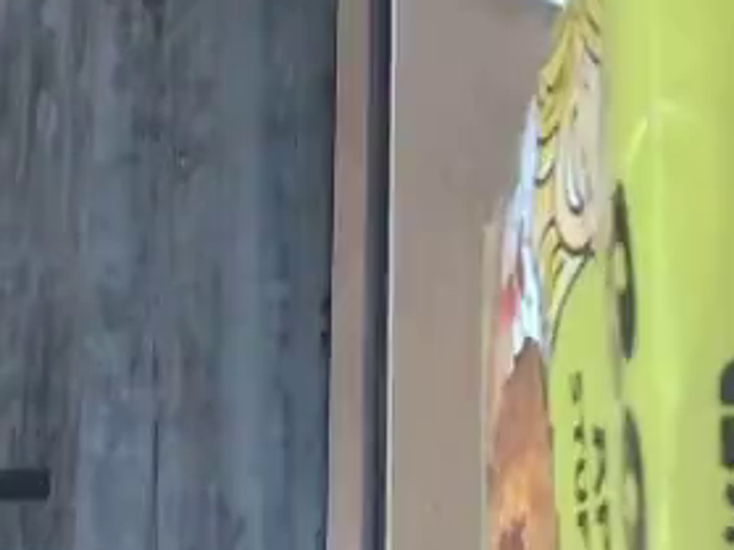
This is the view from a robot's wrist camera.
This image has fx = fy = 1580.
[request] What's the range from the camera to the point at [101, 261]?
a. 104.0 centimeters b. 157.2 centimeters
[reply] a
[request] What's the range from the camera to the point at [274, 498]?
a. 185.3 centimeters b. 100.1 centimeters
[reply] b
[request] What's the range from the camera to the point at [245, 385]?
a. 203.1 centimeters b. 51.3 centimeters c. 404.1 centimeters d. 102.1 centimeters
[reply] d
